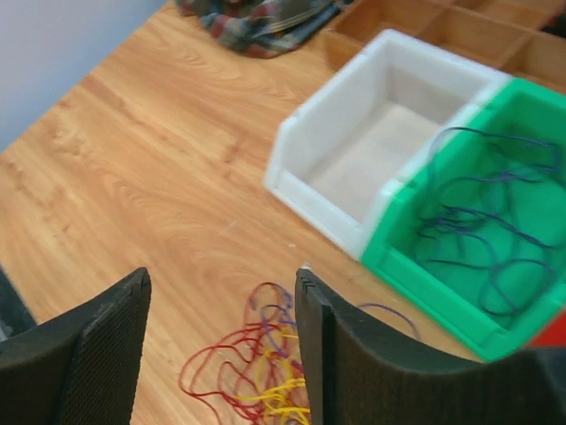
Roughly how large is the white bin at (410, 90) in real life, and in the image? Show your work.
Actual size ≈ 18.6 cm
Edges: (299, 215), (439, 49)
Size in pixels = sqrt((439 - 299)^2 + (215 - 49)^2) = 217 px
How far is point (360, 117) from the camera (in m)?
0.42
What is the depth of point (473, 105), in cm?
31.5
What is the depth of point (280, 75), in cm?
50.6
